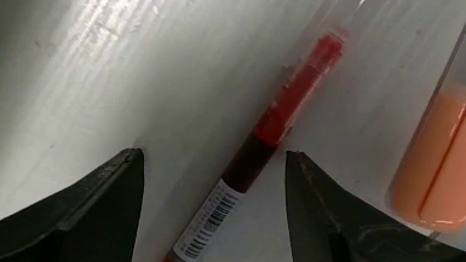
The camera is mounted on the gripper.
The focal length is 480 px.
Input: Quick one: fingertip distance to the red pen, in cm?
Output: That's about 1.5 centimeters.
